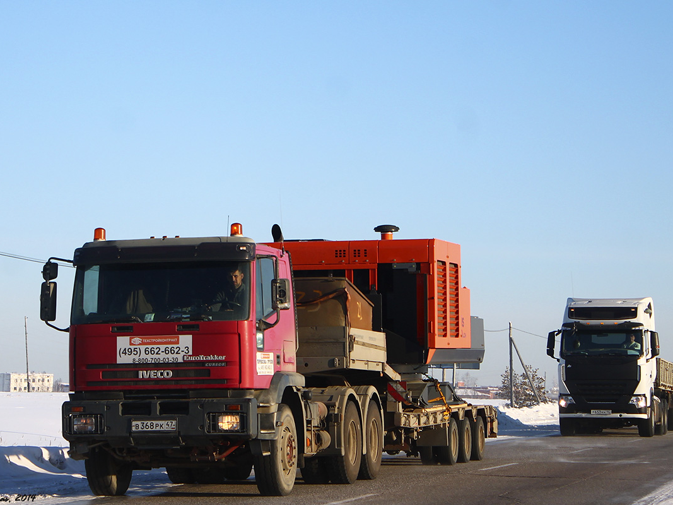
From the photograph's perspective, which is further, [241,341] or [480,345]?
[480,345]

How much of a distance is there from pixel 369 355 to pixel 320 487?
7.03 feet

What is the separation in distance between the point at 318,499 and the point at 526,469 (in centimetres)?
541

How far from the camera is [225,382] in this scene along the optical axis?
399 inches

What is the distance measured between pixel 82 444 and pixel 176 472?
2778 millimetres

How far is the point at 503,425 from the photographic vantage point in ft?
107

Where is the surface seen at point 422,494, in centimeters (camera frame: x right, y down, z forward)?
(107, 300, 1130)

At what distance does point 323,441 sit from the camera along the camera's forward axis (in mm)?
11921

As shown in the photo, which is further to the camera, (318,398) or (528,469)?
(528,469)

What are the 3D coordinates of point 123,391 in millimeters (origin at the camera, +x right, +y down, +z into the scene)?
(-2438, 1588, 10383)

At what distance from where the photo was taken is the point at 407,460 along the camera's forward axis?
1776 cm

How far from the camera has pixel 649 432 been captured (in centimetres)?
2606

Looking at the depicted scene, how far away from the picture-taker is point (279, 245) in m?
12.5

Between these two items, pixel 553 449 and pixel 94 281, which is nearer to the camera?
pixel 94 281

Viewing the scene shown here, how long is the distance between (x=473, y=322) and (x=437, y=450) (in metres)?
3.24

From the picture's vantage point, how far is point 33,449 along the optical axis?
14671 millimetres

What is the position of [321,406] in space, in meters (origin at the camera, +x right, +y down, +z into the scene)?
(-0.19, 2.05, 12.08)

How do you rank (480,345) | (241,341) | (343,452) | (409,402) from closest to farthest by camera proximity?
(241,341)
(343,452)
(409,402)
(480,345)

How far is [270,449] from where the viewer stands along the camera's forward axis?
10543 millimetres

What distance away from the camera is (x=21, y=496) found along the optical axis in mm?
10970

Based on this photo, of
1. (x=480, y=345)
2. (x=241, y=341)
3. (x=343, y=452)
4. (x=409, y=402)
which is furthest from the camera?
(x=480, y=345)

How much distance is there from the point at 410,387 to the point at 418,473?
153cm

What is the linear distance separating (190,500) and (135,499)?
2.72 ft
